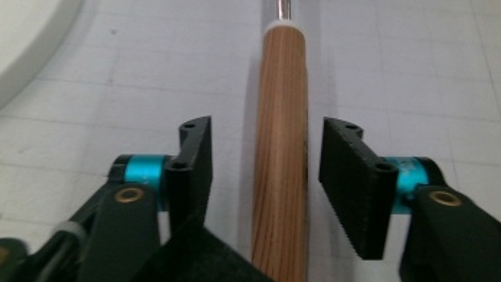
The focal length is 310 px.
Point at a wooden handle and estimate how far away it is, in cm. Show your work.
Location: (281, 158)
Opposite edges: (255, 162), (307, 162)
Size in pixels = 307 − 255 = 52 px
True size ≈ 1.7 cm
Distance from the camera = focal length × true size ÷ size in pixels = 310 × 1.7 ÷ 52 = 10.1 cm
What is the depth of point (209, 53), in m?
0.142
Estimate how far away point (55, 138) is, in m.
0.125
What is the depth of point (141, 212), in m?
0.061
